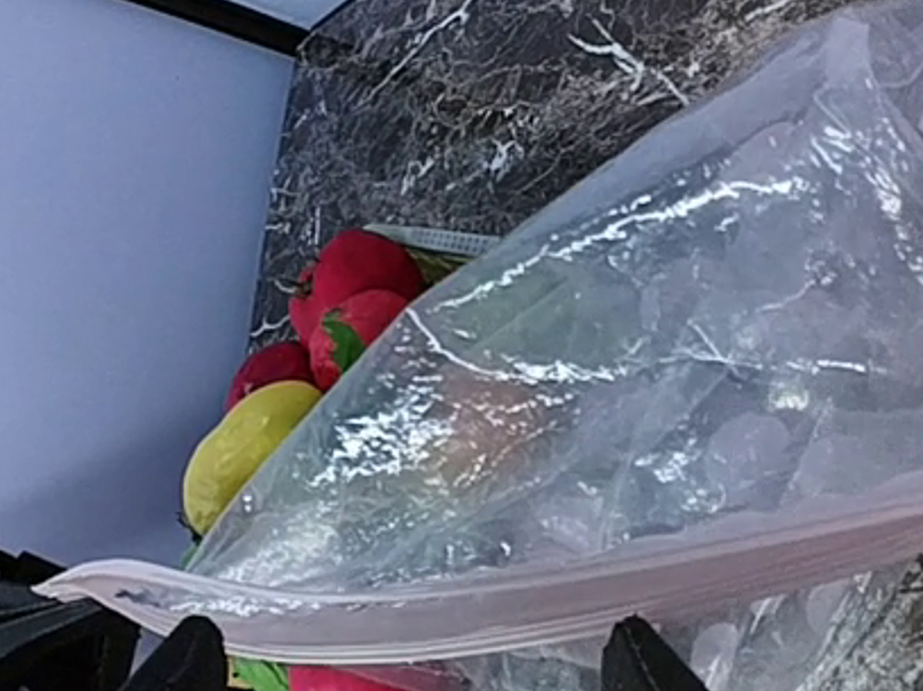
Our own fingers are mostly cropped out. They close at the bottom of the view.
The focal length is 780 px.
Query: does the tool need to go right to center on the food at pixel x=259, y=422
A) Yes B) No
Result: B)
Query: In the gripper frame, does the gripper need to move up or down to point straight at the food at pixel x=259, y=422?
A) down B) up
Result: A)
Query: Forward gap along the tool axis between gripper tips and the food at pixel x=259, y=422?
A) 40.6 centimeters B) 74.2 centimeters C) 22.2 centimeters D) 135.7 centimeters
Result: C)
